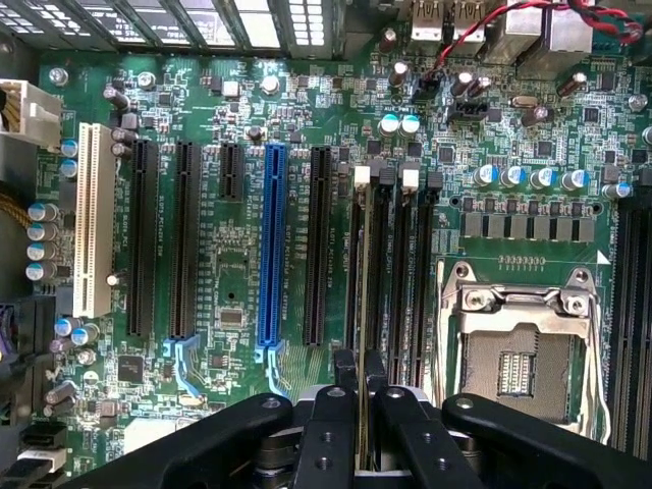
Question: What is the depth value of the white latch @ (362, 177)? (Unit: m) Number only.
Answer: 0.169

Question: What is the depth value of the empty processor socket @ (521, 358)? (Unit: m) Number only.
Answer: 0.186

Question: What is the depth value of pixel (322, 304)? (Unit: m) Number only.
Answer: 0.184

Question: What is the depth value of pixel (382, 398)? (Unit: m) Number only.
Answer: 0.110

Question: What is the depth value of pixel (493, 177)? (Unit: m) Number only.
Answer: 0.178

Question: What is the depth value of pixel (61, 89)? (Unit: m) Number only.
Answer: 0.187

